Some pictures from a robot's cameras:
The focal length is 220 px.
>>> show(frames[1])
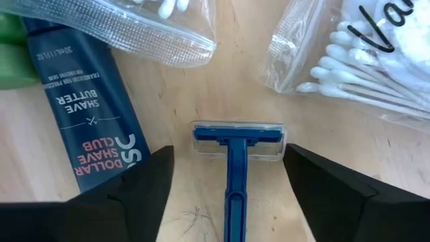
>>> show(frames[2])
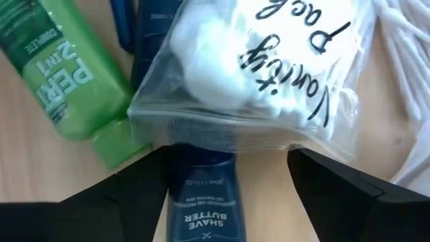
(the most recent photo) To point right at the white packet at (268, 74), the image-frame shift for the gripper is up.
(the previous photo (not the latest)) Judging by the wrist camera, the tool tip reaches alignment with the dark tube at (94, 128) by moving up.
